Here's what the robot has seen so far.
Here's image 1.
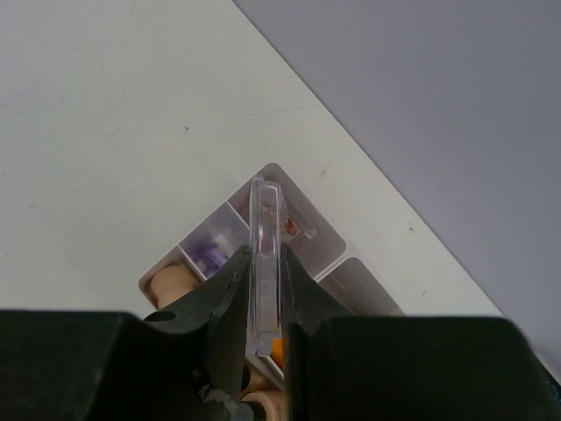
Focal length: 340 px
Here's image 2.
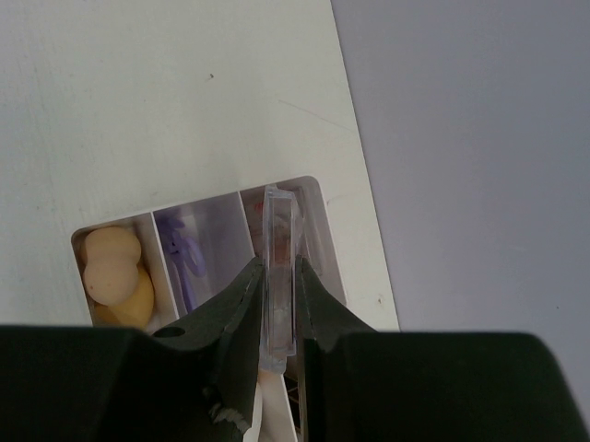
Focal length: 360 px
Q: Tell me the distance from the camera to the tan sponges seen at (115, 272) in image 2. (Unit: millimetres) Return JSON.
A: {"value_mm": 226}
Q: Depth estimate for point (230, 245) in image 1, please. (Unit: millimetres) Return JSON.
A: {"value_mm": 379}
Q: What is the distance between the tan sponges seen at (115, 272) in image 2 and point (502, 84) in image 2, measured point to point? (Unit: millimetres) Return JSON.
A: {"value_mm": 317}
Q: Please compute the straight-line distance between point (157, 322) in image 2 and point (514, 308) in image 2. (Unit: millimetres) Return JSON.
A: {"value_mm": 300}
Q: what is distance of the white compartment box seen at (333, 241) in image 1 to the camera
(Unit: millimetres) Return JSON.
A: {"value_mm": 273}
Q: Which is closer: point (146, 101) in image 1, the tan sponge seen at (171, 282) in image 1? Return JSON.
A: {"value": "tan sponge seen at (171, 282) in image 1"}
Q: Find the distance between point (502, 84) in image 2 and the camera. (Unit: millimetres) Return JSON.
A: {"value_mm": 283}
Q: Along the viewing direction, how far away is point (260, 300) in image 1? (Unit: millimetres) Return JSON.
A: {"value_mm": 127}
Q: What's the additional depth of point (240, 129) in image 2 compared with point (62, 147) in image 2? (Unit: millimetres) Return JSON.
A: {"value_mm": 76}
